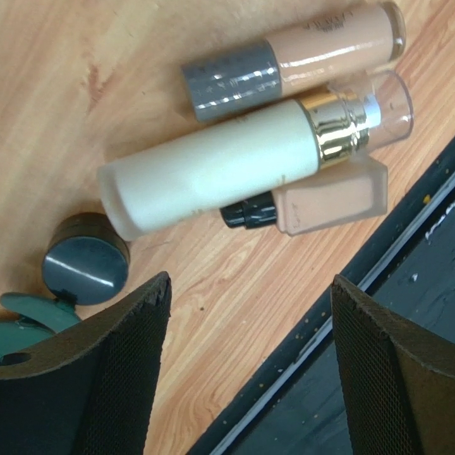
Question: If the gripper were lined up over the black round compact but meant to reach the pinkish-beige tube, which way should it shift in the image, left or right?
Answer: right

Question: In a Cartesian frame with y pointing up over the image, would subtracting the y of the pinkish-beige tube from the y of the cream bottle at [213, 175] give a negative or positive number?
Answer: negative

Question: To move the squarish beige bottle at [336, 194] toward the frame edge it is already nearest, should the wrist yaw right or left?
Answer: left

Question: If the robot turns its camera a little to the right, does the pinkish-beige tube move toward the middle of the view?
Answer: yes

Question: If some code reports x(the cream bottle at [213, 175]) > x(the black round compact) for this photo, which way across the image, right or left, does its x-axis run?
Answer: right

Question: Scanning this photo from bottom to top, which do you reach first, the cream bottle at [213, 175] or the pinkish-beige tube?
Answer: the cream bottle

